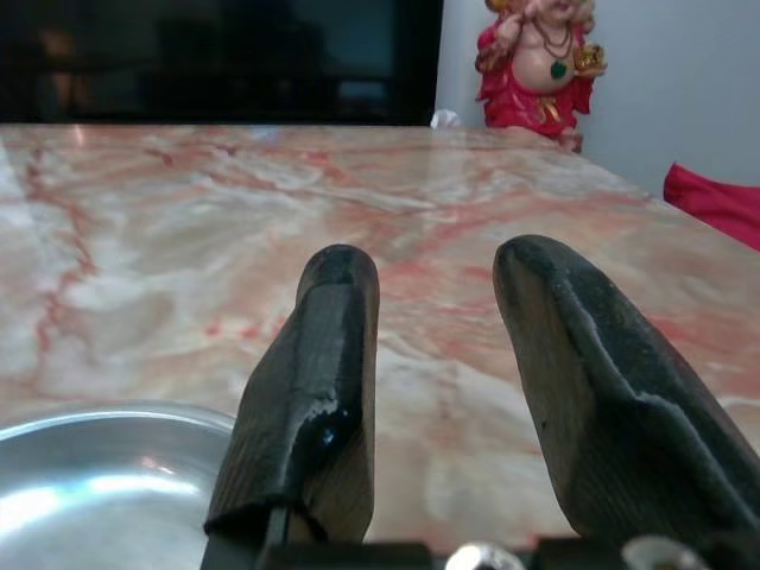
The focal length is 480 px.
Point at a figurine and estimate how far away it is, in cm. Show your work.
Location: (537, 62)
Endpoints: (483, 76), (597, 76)
Size in pixels = 597 − 483 = 114 px
True size ≈ 27.6 cm
Distance from the camera = focal length × true size / size in pixels = 480 × 27.6 / 114 = 116.2 cm
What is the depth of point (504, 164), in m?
0.67
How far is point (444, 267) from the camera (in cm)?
38.4
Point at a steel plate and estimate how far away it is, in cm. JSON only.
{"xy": [107, 487], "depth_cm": 18.6}
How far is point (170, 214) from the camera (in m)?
0.46
